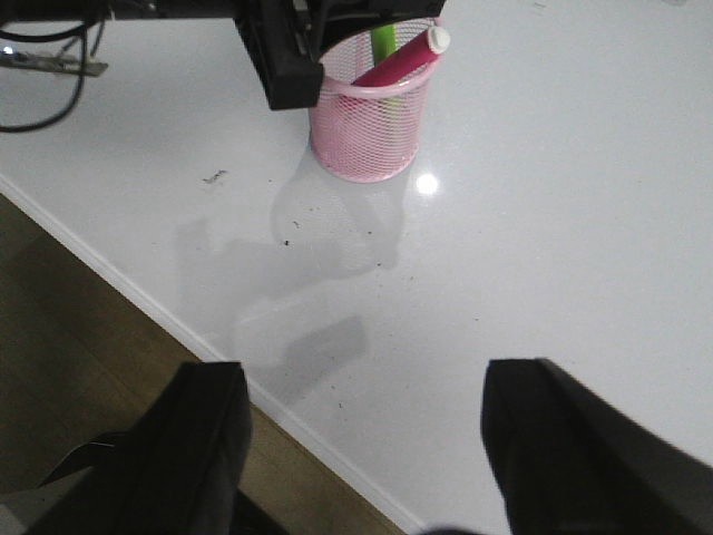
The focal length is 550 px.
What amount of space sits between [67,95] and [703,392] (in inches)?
19.15

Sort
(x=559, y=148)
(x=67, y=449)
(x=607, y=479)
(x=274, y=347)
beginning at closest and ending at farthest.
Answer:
(x=607, y=479), (x=274, y=347), (x=559, y=148), (x=67, y=449)

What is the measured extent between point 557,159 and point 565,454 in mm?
356

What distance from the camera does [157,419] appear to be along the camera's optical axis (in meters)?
0.092

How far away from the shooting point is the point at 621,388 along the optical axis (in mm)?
336

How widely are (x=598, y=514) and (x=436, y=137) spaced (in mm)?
360

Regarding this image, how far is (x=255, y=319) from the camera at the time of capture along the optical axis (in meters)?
0.351

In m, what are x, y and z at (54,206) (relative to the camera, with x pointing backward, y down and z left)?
(-0.383, -0.033, 0.207)

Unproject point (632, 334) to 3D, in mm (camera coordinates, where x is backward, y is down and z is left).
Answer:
(-350, 51, -177)

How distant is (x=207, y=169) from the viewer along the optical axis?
0.398m

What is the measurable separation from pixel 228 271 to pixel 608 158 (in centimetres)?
28.6

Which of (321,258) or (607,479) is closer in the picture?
(607,479)

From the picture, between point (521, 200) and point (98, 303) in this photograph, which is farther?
point (98, 303)

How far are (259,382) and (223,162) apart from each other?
0.164 metres

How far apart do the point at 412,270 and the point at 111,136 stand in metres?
0.243

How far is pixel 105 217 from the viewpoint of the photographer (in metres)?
0.380

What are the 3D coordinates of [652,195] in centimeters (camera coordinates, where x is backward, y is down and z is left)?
(-39.4, -4.2, -21.3)

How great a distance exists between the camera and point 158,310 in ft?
1.159

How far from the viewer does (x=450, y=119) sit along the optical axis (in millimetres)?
420

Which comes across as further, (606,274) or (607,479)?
(606,274)

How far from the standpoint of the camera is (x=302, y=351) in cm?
34.2

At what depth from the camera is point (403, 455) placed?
12.51 inches

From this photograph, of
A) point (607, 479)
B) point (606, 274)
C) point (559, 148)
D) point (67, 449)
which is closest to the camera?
point (607, 479)
